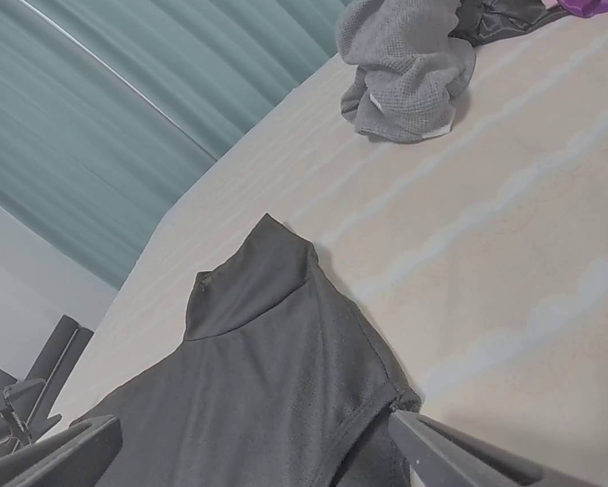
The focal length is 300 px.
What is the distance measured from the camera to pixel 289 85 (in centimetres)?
138.4

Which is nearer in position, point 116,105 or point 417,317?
point 417,317

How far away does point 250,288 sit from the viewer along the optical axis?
0.27 meters

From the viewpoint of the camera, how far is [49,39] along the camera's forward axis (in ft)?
3.53

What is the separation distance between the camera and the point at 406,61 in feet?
0.77

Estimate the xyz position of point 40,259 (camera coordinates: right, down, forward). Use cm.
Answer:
(-210.6, 8.3, 179.4)

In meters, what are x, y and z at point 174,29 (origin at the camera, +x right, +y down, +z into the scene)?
(-0.578, -1.065, 1.189)

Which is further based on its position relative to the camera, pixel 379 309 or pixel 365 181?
pixel 365 181

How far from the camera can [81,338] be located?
71.29 inches

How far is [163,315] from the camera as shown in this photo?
429 millimetres

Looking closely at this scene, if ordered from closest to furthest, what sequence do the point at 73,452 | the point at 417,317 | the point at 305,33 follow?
the point at 73,452, the point at 417,317, the point at 305,33

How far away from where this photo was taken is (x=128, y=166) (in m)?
1.66

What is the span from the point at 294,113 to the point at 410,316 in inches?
28.20

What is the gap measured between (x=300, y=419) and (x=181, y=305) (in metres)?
0.31

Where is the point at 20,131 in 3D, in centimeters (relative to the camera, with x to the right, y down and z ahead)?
(-183.1, -82.2, 135.9)

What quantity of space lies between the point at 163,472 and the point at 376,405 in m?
0.19

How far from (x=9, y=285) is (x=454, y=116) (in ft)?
8.85

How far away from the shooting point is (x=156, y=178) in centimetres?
172.0

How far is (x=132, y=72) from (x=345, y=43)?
1516mm

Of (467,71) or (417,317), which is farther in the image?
(467,71)

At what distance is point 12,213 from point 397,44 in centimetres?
283.8

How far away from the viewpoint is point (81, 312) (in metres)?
1.98

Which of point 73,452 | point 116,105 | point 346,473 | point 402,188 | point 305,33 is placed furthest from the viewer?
point 116,105
